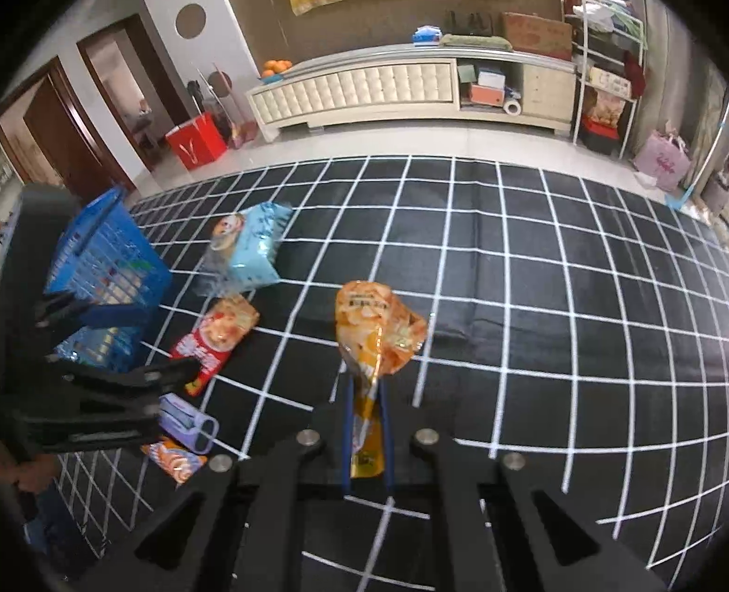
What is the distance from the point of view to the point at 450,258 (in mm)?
215

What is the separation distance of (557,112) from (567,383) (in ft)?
4.922

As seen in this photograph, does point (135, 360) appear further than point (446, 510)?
Yes

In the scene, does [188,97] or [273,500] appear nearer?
[273,500]

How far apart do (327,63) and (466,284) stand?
147.1 cm

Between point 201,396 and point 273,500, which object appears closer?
point 273,500

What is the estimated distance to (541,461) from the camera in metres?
0.122

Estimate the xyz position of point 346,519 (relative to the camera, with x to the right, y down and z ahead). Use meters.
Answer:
(-0.011, 0.129, 0.129)

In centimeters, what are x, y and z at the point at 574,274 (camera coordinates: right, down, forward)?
(16.6, -1.9, 18.2)

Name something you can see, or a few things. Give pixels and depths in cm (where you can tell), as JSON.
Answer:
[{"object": "black grid cloth", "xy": [552, 271], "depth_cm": 18.9}, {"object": "cream cabinet", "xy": [364, 93], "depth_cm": 119.7}, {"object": "orange snack pouch", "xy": [378, 327], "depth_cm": 12.0}, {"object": "red bag", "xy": [196, 140], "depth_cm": 151.5}, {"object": "white shelf", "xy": [582, 81]}]

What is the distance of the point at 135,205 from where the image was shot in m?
0.508

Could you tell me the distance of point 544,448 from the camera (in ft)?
0.413

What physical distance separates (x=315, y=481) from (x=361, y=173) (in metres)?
0.312

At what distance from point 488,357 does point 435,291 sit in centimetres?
6.1

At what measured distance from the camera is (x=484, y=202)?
243mm

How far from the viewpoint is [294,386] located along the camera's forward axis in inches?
7.24

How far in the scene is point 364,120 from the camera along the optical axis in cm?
133.3

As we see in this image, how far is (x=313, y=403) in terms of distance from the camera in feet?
0.573
